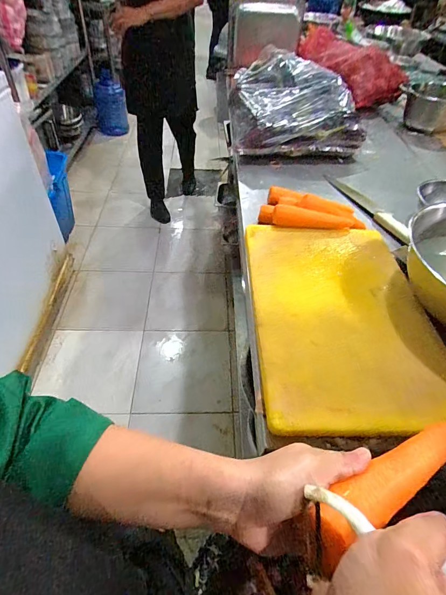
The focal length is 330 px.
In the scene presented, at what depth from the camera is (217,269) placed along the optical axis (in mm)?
1825

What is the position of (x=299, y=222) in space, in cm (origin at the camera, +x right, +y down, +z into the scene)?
(17.1, -16.6, 74.4)

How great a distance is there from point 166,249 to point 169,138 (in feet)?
3.01

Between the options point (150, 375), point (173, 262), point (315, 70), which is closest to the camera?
point (315, 70)

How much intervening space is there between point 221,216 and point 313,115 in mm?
863

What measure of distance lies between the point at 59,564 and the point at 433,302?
0.64 metres

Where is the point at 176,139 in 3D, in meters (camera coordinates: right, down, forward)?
(-0.337, -1.152, 2.437)

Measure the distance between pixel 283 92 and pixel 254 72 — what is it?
171 millimetres

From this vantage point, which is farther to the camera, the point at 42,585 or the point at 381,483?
the point at 381,483

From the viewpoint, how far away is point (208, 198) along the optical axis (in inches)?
93.12

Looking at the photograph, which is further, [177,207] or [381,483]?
[177,207]

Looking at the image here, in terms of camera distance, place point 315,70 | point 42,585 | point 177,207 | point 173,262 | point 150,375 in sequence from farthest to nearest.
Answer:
point 177,207 → point 173,262 → point 150,375 → point 315,70 → point 42,585

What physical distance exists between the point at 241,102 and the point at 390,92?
2.504ft

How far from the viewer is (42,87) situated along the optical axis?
2.03m

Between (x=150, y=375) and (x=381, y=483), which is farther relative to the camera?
(x=150, y=375)

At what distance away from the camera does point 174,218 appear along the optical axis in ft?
7.48

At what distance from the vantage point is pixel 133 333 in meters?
1.61

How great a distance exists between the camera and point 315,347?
524 millimetres

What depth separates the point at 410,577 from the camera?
16.9cm

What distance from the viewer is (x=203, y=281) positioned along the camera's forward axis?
1.77 meters

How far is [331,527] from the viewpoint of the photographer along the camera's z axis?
22.5 cm

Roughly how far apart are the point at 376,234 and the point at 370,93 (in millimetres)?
969

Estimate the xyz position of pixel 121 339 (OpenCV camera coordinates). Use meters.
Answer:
(-0.489, 0.201, 1.604)
